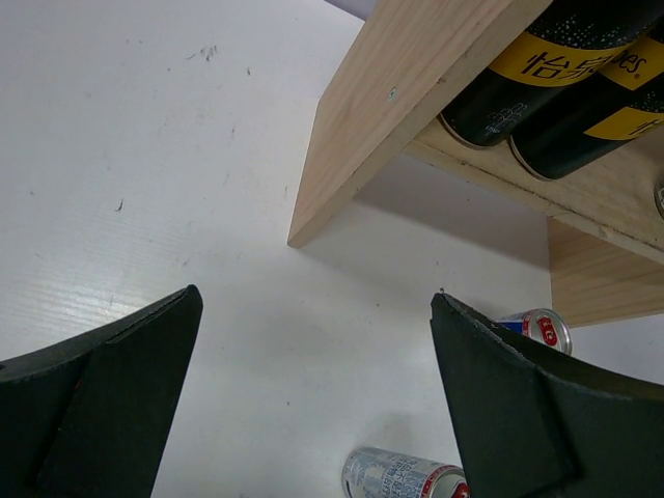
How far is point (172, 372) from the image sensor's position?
0.125 metres

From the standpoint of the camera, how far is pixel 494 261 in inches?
21.19

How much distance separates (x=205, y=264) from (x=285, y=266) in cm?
8.0

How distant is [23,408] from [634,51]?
0.275 m

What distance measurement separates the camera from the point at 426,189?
0.530m

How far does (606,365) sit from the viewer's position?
0.563 meters

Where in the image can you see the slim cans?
[405, 479]

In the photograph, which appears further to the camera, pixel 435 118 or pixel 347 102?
pixel 347 102

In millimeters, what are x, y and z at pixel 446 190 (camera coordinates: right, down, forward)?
(156, -82, 543)

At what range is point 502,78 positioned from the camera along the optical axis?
21.5 centimetres

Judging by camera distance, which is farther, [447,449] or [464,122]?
[447,449]

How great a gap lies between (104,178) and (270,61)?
0.244 metres

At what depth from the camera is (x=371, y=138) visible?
0.275 m

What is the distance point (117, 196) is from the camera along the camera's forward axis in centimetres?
37.7

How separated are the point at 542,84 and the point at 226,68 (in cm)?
36.6

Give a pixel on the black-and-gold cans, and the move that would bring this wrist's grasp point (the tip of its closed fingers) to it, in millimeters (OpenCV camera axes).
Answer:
(519, 83), offset (106, -106, 63)

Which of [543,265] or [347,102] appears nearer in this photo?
[347,102]

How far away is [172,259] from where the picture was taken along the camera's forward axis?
379 mm

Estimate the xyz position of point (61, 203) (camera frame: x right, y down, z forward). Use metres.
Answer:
(-0.238, -0.042, 0.356)
